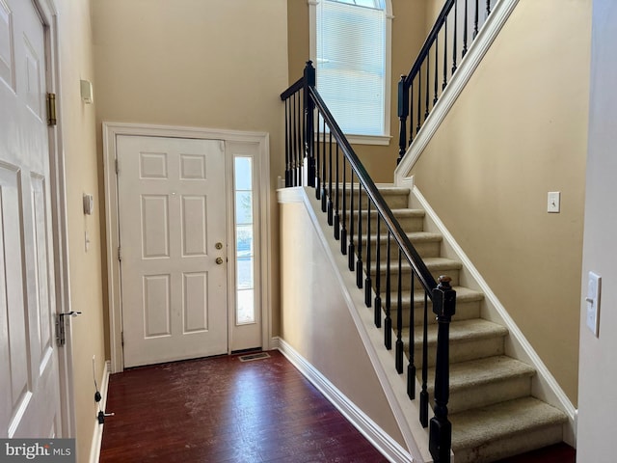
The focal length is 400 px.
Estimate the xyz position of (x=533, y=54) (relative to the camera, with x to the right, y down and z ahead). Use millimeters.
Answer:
(1399, -1100, 2512)

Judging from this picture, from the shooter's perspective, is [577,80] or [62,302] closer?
[62,302]

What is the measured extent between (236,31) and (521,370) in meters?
3.45

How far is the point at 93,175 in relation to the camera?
2.92 metres

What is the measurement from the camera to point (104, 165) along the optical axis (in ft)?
10.6

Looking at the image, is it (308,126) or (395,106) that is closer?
(308,126)

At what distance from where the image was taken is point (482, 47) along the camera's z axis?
2.90m

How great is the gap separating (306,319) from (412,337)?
128 cm

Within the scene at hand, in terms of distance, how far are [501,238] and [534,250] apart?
0.27 metres

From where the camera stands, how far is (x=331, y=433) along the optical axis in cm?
243

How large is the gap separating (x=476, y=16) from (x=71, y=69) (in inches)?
108

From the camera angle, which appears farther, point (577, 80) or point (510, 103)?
point (510, 103)

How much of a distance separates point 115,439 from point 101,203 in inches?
69.8

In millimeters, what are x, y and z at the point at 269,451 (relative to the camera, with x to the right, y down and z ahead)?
(-218, 1229, 2254)

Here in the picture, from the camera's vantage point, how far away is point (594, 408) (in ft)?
2.93

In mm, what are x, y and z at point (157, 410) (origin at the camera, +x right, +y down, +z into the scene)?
(-1019, 1208, 2729)

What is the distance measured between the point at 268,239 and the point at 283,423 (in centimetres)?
170

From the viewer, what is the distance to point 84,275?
6.93 ft

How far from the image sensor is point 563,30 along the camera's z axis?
2.32 metres

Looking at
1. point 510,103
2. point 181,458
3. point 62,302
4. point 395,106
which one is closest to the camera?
point 62,302

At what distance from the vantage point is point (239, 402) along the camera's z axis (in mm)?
2812

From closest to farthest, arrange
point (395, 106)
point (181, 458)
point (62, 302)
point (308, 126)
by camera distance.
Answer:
point (62, 302) < point (181, 458) < point (308, 126) < point (395, 106)

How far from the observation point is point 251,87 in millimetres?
3668
